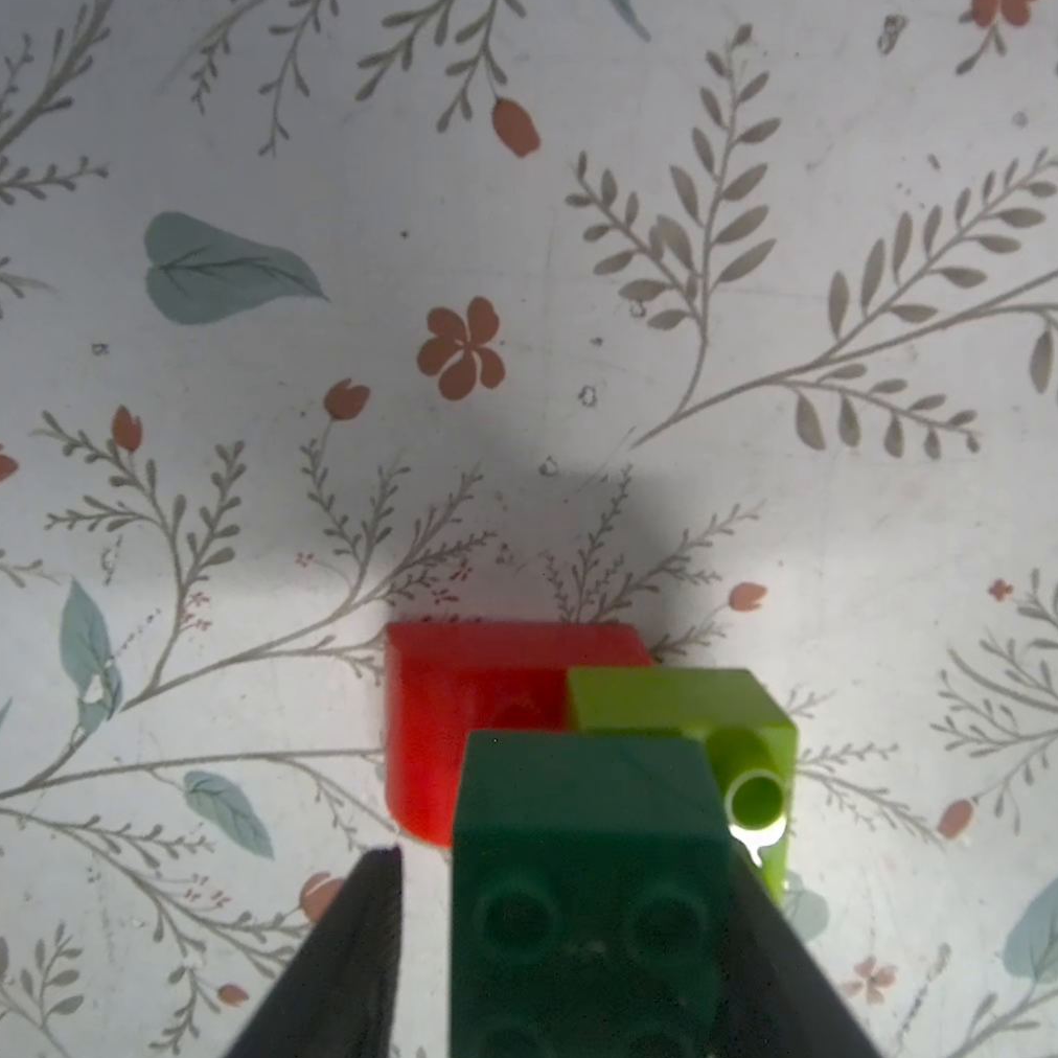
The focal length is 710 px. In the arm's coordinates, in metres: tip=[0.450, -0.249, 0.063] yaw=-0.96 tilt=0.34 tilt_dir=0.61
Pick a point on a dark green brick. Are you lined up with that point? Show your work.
Dark green brick: at (584, 904)
Going straight down, the gripper lands at: (542, 883)
Gap right in the image ≈ 0.005 m
Gap up in the image ≈ 0.009 m (measured parallel to the ground, though from here the point appears below the landing spot)
Image right, in the arm's axes = (cos(yaw), sin(yaw)) = (cos(-0.96), sin(-0.96)) = (0.574, -0.819)
Image up, in the arm's axes = (-sin(yaw), cos(yaw)) = (0.819, 0.574)
Move = gap right × image right + gap up × image up = 0.005 × (0.574, -0.819) + 0.009 × (0.819, 0.574) = (0.010, 0.001) m
New position = tip + move = (0.450, -0.249) + (0.010, 0.001) = (0.460, -0.248) m
Distance to move = √(0.010² + 0.001²) = 0.010 m
Lined up (within 0.02 m)? 0.010 < 0.02, so yes
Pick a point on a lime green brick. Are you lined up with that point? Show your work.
Lime green brick: at (672, 702)
Going straight down, the gripper lands at: (542, 883)
Gap right in the image ≈ 0.020 m
Gap up in the image ≈ 0.019 m
Image right, in the arm's axes = (cos(yaw), sin(yaw)) = (cos(-0.96), sin(-0.96)) = (0.574, -0.819)
Image up, in the arm's axes = (-sin(yaw), cos(yaw)) = (0.819, 0.574)
Move = gap right × image right + gap up × image up = 0.020 × (0.574, -0.819) + 0.019 × (0.819, 0.574) = (0.027, -0.005) m
New position = tip + move = (0.450, -0.249) + (0.027, -0.005) = (0.477, -0.254) m
Distance to move = √(0.027² + (-0.005)²) = 0.027 m
Lined up (within 0.02 m)? 0.027 ≥ 0.02, so no
